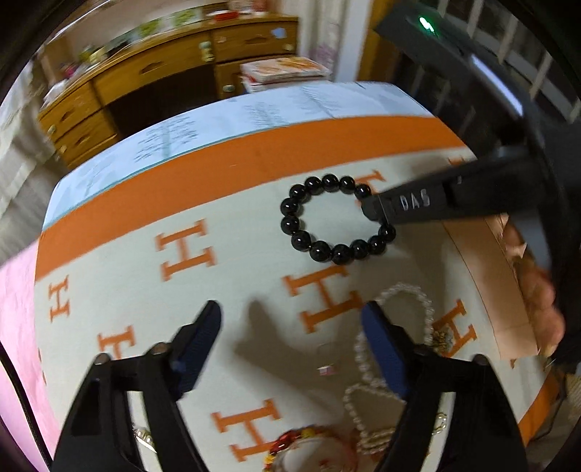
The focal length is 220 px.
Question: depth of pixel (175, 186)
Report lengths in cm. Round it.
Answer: 19 cm.

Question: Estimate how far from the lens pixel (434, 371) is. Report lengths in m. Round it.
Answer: 0.06 m.

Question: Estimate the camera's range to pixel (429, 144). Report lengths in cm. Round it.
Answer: 24 cm.

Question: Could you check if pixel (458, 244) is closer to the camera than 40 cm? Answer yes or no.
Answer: Yes.

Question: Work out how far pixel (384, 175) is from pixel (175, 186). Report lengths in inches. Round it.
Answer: 8 in.

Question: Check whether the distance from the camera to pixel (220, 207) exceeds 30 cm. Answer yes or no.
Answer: No.

